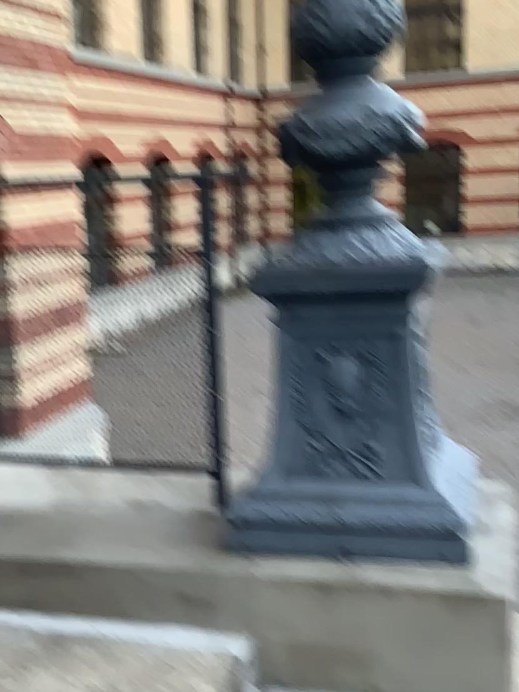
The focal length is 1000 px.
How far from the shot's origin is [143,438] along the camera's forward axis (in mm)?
3036

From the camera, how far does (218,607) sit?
2561 mm

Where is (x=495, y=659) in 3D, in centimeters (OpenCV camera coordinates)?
(56, 74, 241)

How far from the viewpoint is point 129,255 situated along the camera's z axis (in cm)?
289

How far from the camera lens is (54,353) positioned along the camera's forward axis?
3040 millimetres

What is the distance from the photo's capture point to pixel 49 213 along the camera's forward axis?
2.94 metres

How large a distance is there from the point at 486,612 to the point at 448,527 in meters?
0.22

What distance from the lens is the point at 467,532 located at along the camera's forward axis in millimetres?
2520

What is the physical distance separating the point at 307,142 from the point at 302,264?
31cm

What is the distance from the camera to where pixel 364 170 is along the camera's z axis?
2554 millimetres

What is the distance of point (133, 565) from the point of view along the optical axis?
2.61 m

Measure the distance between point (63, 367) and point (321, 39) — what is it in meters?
1.25

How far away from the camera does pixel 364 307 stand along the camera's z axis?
2570 mm

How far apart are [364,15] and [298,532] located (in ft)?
4.32

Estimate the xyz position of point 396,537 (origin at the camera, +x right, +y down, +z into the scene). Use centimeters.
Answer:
(34, 48, 251)

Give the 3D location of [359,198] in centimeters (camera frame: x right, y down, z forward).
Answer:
(25, -38, 258)

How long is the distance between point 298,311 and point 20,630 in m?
1.09
